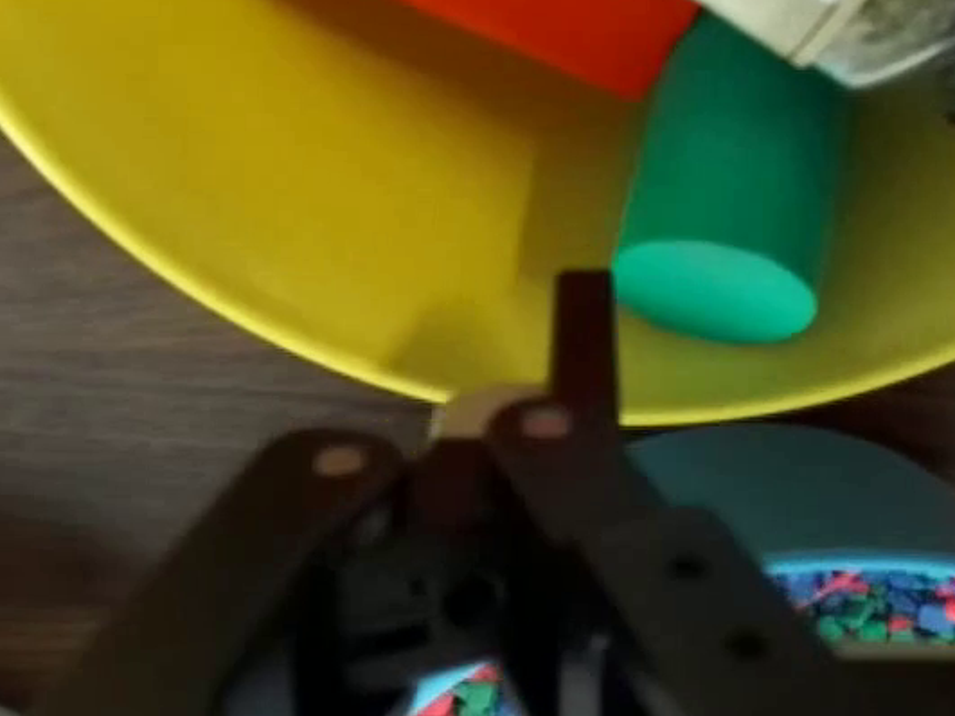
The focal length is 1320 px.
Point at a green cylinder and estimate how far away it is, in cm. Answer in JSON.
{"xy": [725, 241], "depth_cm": 17.0}
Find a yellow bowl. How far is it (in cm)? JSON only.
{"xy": [357, 179], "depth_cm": 18.7}
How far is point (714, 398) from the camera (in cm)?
17.5
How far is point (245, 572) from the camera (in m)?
0.101
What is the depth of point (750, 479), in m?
0.242
